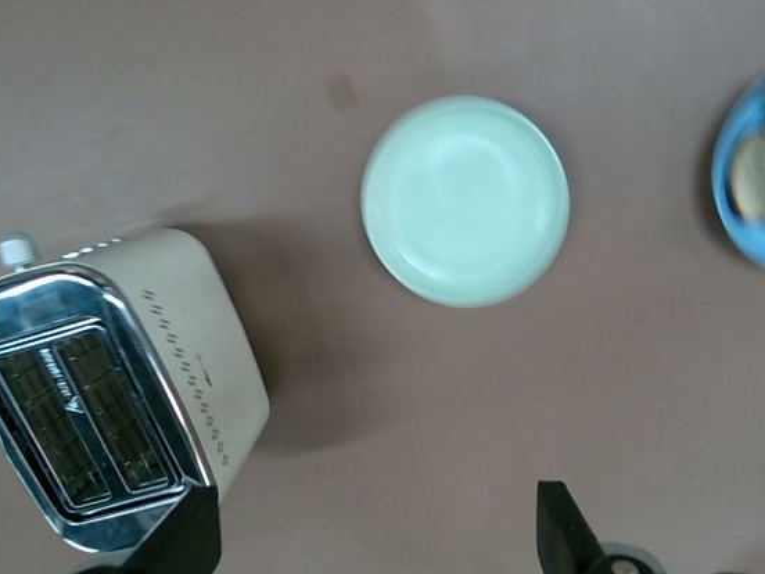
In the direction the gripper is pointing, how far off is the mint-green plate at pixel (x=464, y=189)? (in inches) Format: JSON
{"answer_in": 15.2}
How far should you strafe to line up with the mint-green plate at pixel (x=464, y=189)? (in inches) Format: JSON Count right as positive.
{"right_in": 2.3}
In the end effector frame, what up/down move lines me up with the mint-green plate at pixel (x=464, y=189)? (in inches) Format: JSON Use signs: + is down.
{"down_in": -5.2}
